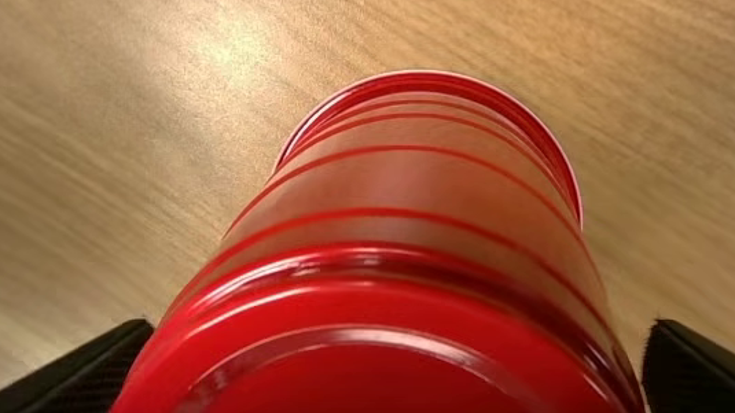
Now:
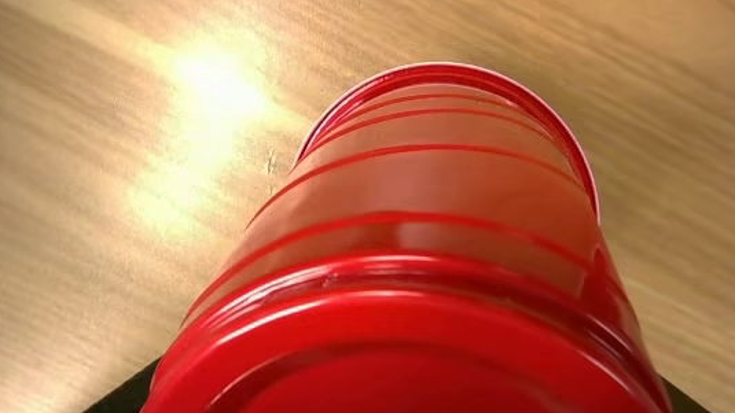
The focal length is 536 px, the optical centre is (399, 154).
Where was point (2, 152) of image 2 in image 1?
out of view
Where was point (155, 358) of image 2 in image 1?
on the gripper
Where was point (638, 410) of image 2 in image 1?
on the gripper
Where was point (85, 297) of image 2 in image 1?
out of view
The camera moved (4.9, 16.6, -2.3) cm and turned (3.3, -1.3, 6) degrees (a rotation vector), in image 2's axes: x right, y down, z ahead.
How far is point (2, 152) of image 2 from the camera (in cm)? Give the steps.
In image 1: out of view, so can't triangulate
Depth: about 21.6 cm
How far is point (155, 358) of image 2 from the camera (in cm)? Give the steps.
In image 1: it moves with the camera, so can't triangulate
Depth: about 8.8 cm
